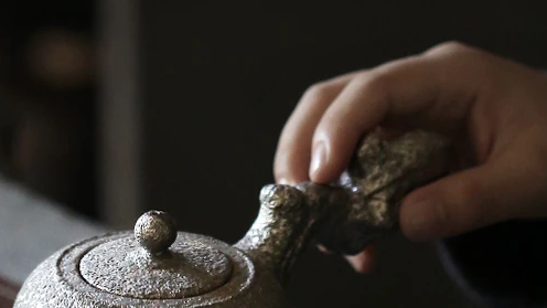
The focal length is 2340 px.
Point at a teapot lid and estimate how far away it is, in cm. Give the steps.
Location: (156, 262)
Edge pixels: (79, 262), (232, 263)
Span in pixels = sqrt((232 - 79)^2 + (263 - 262)^2) = 153 px
Physical span ≈ 5.6 cm
Depth = focal length * physical span / span in pixels = 2340 * 5.6 / 153 = 85.6 cm
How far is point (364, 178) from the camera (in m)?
0.960
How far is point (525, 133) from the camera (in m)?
1.025
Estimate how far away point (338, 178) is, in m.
0.967
